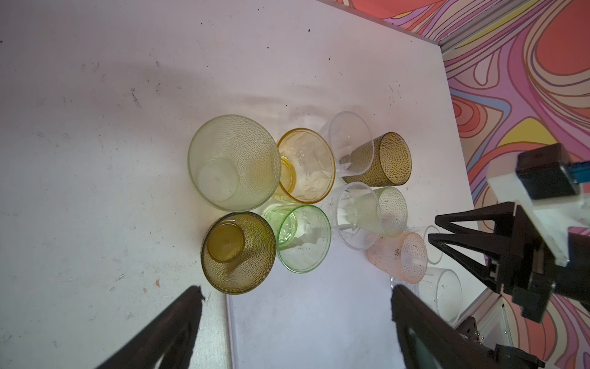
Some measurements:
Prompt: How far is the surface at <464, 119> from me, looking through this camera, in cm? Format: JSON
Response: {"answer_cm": 68.1}

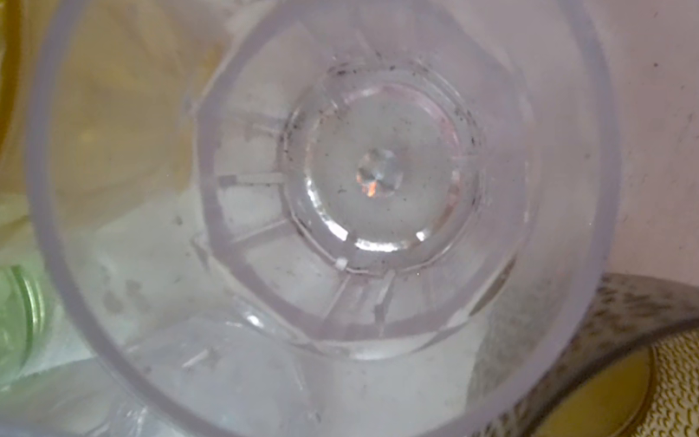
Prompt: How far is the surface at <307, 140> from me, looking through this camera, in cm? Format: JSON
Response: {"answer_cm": 17.9}

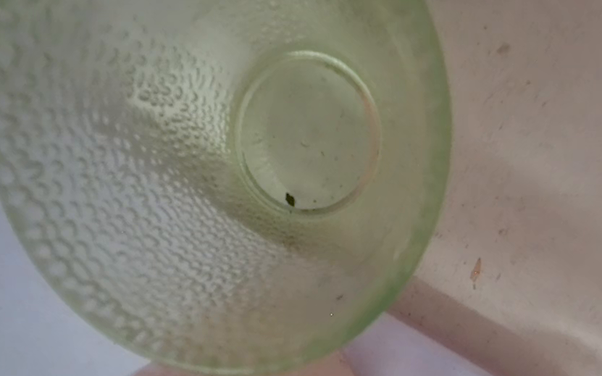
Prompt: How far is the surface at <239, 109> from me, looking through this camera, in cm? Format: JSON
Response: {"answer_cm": 15.7}

